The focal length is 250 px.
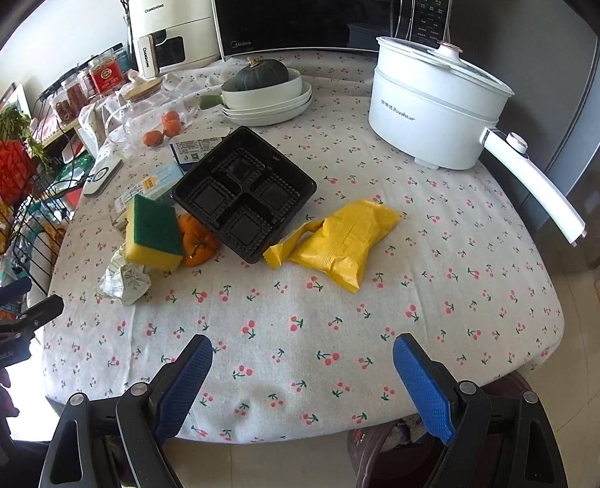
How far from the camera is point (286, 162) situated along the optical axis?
267 millimetres

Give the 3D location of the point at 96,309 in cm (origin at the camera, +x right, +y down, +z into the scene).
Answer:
(-25.5, 7.3, 22.8)

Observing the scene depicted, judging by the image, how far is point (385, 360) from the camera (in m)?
0.187

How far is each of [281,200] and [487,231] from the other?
279 mm

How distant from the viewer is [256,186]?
267 mm

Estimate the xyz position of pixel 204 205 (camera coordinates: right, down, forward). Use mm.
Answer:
(-103, -43, 257)

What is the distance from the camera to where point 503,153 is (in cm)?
25.2

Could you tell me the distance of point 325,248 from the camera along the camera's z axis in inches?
9.27

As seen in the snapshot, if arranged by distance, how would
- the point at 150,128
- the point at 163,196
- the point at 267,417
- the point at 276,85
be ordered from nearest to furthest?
the point at 267,417, the point at 163,196, the point at 276,85, the point at 150,128

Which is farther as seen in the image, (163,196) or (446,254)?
(163,196)

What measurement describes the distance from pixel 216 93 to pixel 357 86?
0.313 m

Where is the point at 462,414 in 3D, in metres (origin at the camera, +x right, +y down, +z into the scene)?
(0.052, 0.052, 0.052)

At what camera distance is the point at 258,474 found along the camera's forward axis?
1.114ft

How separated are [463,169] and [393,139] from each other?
12.7 cm

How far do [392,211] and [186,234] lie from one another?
0.232 metres

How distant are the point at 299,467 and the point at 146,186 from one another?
1.854 ft

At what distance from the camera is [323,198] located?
0.302 m

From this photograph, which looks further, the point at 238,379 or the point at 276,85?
the point at 276,85

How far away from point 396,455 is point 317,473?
0.548 ft

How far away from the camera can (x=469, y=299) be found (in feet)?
0.715

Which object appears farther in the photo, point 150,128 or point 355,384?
point 150,128

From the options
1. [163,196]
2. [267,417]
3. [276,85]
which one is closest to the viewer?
[267,417]

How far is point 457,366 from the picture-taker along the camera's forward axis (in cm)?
17.8
